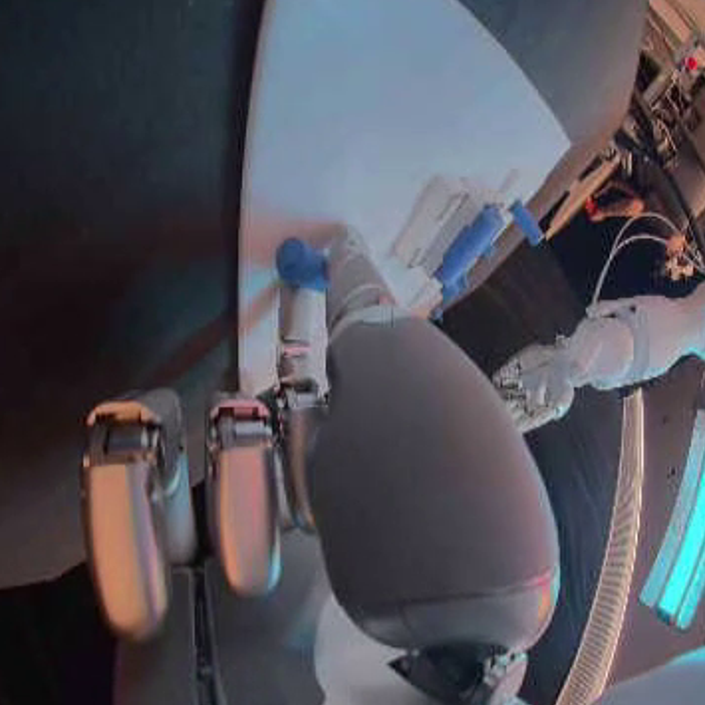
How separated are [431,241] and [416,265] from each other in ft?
0.061

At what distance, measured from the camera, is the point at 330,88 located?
63mm

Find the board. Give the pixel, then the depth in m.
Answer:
[410,112], 0.088 m

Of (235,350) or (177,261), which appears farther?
(235,350)

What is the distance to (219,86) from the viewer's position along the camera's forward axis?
47mm

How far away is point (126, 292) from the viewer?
0.068 m

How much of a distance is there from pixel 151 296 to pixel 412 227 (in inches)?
5.78

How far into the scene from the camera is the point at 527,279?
1.513 meters

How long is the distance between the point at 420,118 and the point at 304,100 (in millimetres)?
56

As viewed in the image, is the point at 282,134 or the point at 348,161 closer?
the point at 282,134

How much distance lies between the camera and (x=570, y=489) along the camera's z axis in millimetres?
1222

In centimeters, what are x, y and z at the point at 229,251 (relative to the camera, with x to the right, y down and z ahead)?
(-4.6, -3.1, 9.1)

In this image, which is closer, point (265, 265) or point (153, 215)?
point (153, 215)

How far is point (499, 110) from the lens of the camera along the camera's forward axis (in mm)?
116

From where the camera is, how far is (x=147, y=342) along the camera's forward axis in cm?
9.1

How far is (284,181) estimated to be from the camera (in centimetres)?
7.9

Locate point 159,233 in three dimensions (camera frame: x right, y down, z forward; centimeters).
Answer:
(-5.7, -2.9, 6.4)
